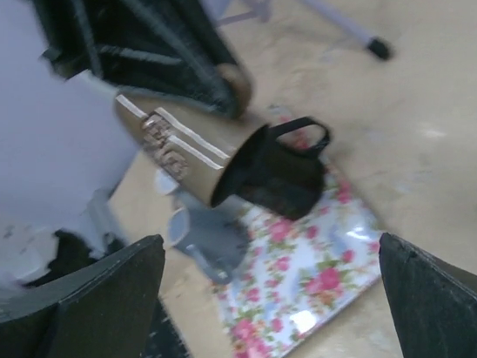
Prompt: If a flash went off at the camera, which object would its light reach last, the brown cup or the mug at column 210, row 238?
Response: the mug

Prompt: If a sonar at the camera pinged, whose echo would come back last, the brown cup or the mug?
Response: the mug

